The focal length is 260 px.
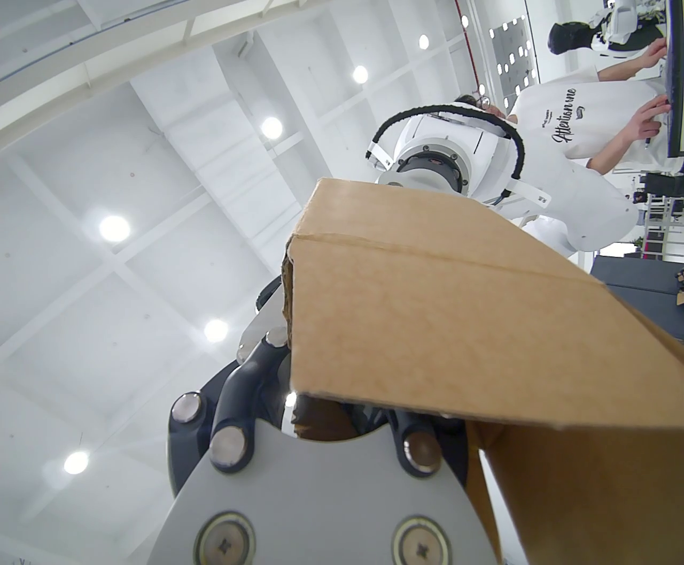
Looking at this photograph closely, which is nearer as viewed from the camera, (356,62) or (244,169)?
(244,169)

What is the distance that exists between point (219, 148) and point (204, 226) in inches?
69.31

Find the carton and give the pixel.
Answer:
(455, 330)

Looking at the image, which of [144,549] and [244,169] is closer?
[244,169]

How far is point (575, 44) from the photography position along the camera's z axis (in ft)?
4.78

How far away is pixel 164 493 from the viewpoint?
264.81 inches

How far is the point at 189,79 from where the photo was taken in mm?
4470

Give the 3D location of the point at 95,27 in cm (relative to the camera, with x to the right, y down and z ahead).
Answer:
(-388.8, -424.1, 376.7)

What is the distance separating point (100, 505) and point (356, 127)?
1149.3cm

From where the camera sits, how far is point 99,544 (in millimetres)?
5979

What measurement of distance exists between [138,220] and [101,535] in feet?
27.37

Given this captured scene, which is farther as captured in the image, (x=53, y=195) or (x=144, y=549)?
(x=144, y=549)

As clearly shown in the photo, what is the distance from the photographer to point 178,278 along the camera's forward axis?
580.3cm

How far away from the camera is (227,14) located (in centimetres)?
416.9

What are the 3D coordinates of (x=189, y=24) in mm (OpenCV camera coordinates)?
(-2328, -4285, 3975)

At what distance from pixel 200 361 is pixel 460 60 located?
1124.1cm

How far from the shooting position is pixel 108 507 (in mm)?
6116

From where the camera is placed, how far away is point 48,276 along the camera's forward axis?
15.870ft
